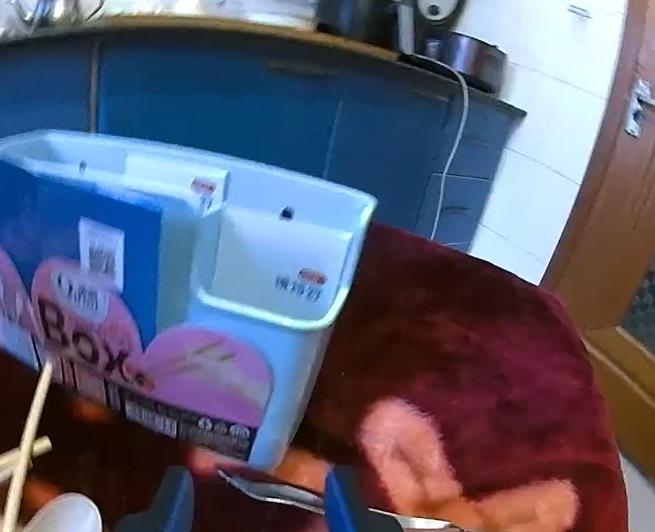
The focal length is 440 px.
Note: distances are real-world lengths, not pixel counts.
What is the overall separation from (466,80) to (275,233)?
3.989 feet

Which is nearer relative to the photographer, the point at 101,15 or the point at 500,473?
the point at 500,473

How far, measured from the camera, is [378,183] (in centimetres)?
104.4

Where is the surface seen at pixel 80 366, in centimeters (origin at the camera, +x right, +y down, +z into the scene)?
(-11.0, 4.2, 16.8)

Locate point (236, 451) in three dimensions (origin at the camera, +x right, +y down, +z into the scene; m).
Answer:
(-0.039, 0.081, 0.173)

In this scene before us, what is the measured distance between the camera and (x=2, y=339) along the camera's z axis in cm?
19.4

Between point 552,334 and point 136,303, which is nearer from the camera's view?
point 136,303

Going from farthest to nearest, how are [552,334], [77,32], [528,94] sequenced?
1. [528,94]
2. [77,32]
3. [552,334]

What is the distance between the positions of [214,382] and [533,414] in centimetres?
20.1

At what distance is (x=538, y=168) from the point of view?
129.0cm

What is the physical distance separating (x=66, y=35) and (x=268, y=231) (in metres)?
0.524

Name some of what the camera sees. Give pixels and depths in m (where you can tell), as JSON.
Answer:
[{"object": "metal utensil", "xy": [411, 525]}, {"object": "pale blue plastic utensil box", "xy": [298, 331], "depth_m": 0.147}]

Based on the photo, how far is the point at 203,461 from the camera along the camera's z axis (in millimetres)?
165

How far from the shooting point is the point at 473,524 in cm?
18.2

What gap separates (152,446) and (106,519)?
0.041m

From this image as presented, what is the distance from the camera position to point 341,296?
16.8 cm

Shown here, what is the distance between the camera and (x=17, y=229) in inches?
5.75

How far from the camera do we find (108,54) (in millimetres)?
521
